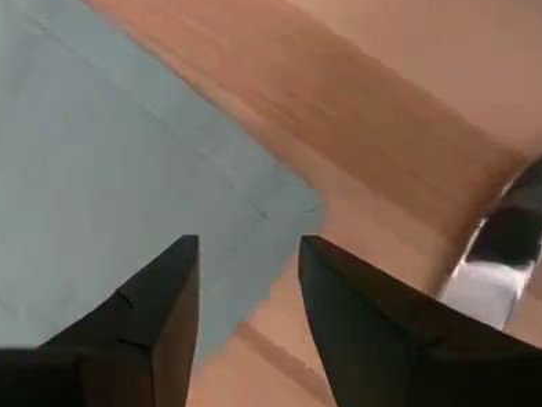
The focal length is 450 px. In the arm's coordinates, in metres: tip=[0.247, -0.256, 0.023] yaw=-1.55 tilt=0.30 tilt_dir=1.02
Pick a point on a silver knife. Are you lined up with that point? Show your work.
Silver knife: pixel (484, 289)
Where the gripper would land: (266, 216)
Gap right in the image ≈ 0.063 m
Gap up in the image ≈ -0.017 m
Image right, in the arm's axes = (cos(yaw), sin(yaw)) = (cos(-1.55), sin(-1.55)) = (0.021, -1.000)
Image up, in the arm's axes = (-sin(yaw), cos(yaw)) = (1.000, 0.021)
Move = gap right × image right + gap up × image up = 0.063 × (0.021, -1.000) + (-0.017) × (1.000, 0.021) = (-0.016, -0.063) m
Goal = tip + move = (0.247, -0.256) + (-0.016, -0.063) = (0.231, -0.319) m
Length of the move = √((-0.016)² + (-0.063)²) = 0.065 m
Lined up (within 0.02 m)? 0.065 ≥ 0.02, so no
